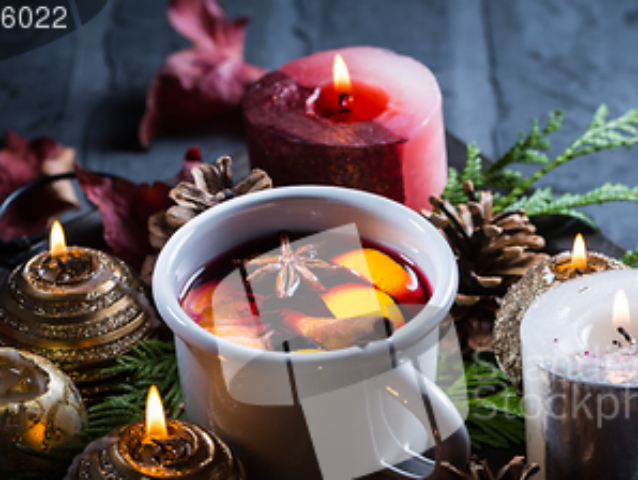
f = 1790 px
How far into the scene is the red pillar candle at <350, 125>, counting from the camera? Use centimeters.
64.6 centimeters.
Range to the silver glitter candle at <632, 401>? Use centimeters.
52.8 centimeters.
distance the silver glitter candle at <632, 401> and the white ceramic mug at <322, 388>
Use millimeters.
94 millimeters.
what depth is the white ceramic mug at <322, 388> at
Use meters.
0.541 meters.
